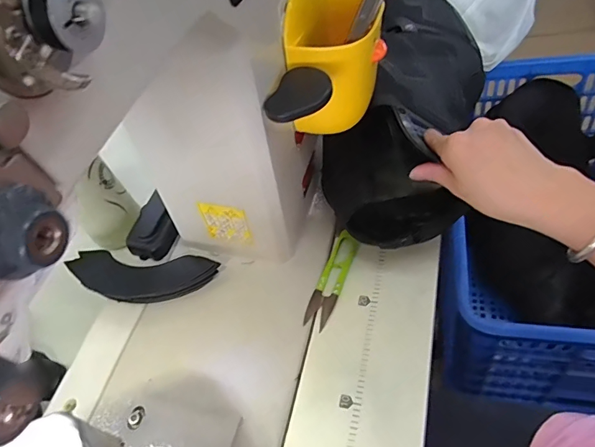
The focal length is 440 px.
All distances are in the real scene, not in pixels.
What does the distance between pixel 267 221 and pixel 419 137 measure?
0.17 meters

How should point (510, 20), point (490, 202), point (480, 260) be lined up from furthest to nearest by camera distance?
point (480, 260), point (510, 20), point (490, 202)

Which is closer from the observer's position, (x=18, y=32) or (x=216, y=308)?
(x=18, y=32)

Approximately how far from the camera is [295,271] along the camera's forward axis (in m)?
0.47

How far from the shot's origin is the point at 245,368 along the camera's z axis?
1.362 ft

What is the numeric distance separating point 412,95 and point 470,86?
101 mm

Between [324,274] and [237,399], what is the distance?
0.496ft

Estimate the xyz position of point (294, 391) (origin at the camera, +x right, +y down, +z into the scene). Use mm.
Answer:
(-3, 154, 399)

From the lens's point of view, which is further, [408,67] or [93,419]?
[408,67]

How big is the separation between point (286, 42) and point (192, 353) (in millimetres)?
298

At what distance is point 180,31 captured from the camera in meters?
0.21

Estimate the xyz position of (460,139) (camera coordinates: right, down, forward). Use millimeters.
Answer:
(131, -67, 352)

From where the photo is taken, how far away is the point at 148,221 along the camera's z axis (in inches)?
20.05

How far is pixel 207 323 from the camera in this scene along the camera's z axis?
0.45 m

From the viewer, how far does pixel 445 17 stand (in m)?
0.52

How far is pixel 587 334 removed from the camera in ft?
1.77

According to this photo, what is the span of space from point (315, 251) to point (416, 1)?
331mm

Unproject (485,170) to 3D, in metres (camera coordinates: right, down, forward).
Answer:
(0.147, -0.041, 0.343)

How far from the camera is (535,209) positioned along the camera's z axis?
1.094ft

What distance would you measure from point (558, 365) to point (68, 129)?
27.49 inches

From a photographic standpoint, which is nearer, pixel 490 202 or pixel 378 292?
pixel 490 202

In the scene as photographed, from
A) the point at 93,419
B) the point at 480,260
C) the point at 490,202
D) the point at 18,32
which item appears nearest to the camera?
the point at 18,32

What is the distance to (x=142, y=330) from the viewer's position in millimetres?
451
